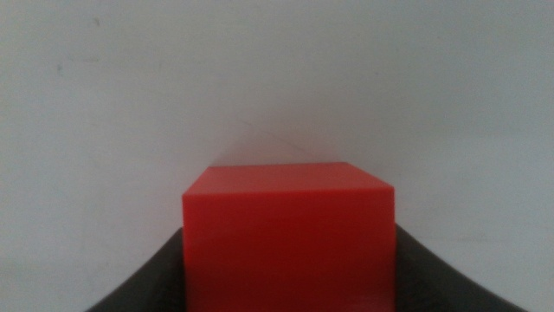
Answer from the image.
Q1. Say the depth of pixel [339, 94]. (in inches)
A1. ~5.8in.

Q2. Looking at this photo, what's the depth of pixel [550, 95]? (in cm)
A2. ~15.5cm.

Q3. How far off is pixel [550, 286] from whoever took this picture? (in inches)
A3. ~6.4in.

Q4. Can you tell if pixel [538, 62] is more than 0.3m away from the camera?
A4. No.

